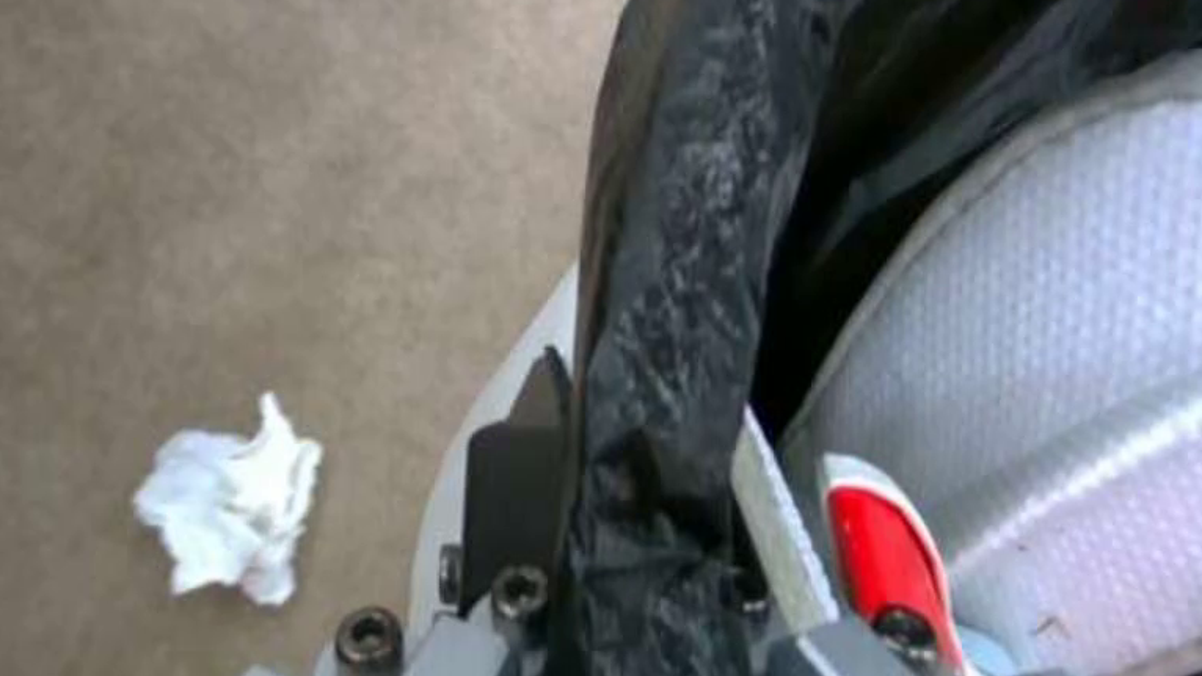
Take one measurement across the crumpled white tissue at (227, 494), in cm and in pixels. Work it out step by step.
Real size ≈ 9.1 cm
Opposite edges: (145, 478), (308, 510)
Size in pixels = √((308 − 145)² + (510 − 478)²) = 166 px
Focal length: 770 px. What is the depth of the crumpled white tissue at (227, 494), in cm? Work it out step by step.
Distance = focal length × real size / size in pixels = 770 × 9.1 / 166 = 42.2 cm
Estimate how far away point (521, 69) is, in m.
0.671
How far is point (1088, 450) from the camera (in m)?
0.174
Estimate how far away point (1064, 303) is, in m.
0.175
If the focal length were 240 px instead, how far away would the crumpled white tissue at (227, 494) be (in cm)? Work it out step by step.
Distance = focal length × real size / size in pixels = 240 × 9.1 / 166 = 13.2 cm
